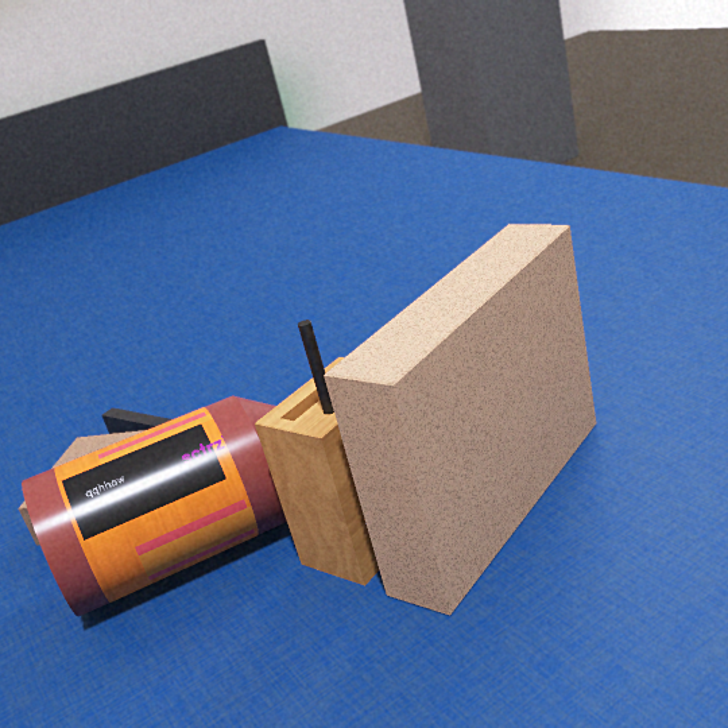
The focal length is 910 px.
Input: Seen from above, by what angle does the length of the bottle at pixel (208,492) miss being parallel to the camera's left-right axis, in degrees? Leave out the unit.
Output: 24
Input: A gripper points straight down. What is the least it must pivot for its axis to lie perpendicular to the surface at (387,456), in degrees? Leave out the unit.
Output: 90
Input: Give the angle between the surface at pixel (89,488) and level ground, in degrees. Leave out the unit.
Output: 29
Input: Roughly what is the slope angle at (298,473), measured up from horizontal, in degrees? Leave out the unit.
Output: 90
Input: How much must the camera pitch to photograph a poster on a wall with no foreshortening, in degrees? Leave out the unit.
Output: 26
